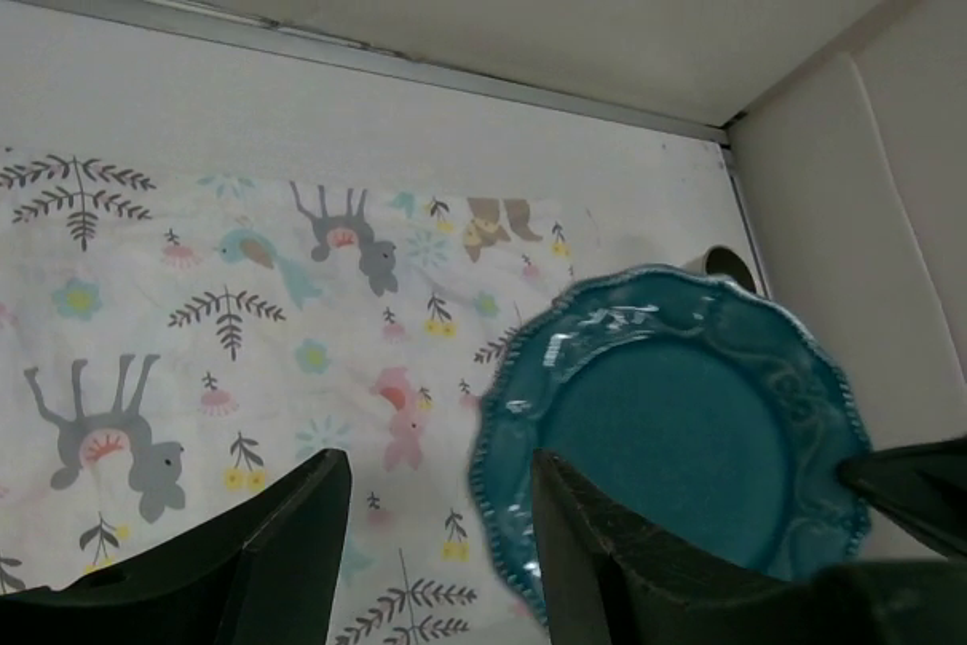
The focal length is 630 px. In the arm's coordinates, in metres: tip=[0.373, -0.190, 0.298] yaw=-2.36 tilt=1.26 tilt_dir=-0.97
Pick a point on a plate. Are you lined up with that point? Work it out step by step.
Plate: pixel (688, 395)
Spot straight below the gripper: (224, 547)
Gap right in the picture ≈ 0.193 m
Gap up in the picture ≈ 0.072 m
Picture right, in the arm's axes = (cos(yaw), sin(yaw)) = (cos(-2.36), sin(-2.36)) = (-0.710, -0.704)
Picture up, in the arm's axes = (-sin(yaw), cos(yaw)) = (0.704, -0.710)
Move = gap right * picture right + gap up * picture up = 0.193 * (-0.710, -0.704) + 0.072 * (0.704, -0.710) = (-0.086, -0.187) m
New position = tip + move = (0.373, -0.190) + (-0.086, -0.187) = (0.287, -0.377) m
Distance to move = sqrt((-0.086)^2 + (-0.187)^2) = 0.206 m
Lined up (within 0.02 m)? 0.206 >= 0.02, so no
